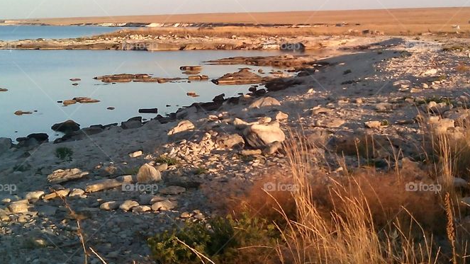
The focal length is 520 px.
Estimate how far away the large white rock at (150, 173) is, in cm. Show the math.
Opposite edges: (136, 175), (161, 175)
Real span: about 36.9 cm
Apparent span = 161 - 136 = 25 px
Distance = focal length * real span / apparent span = 520 * 36.9 / 25 = 767.5 cm
